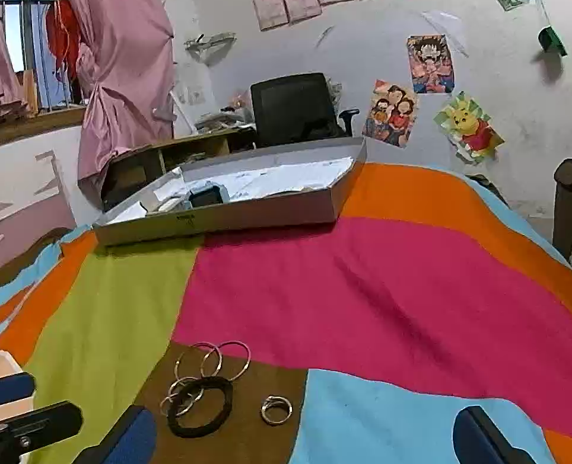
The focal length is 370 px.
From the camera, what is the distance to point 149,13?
164.2 cm

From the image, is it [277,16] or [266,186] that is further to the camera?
[277,16]

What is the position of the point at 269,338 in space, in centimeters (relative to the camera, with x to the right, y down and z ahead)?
(-1.4, 8.5, 28.3)

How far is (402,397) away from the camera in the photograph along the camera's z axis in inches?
7.81

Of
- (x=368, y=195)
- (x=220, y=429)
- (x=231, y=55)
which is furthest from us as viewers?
(x=231, y=55)

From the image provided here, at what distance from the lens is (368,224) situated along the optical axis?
1.138 ft

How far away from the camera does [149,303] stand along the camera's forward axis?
14.29 inches

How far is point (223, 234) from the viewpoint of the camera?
394 millimetres

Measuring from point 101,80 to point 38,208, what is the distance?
0.714m

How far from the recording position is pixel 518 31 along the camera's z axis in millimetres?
1569

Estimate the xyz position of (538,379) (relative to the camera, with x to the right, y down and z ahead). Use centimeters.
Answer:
(16.4, 8.7, 17.9)

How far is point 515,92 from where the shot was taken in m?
1.699

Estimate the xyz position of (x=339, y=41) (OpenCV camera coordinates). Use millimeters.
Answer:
(305, -1183, 1999)

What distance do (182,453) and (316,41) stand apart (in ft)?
7.539

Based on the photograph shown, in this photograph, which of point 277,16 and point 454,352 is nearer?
point 454,352

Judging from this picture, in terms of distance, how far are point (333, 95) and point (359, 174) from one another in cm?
183.8

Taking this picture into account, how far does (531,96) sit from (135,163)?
6.807 ft

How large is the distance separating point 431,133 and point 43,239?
2017mm

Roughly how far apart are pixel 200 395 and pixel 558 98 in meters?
2.324

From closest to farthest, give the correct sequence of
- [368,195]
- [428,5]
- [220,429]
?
1. [220,429]
2. [368,195]
3. [428,5]

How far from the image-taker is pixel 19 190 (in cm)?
109.0

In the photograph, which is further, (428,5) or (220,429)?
(428,5)

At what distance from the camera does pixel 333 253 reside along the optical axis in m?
0.327
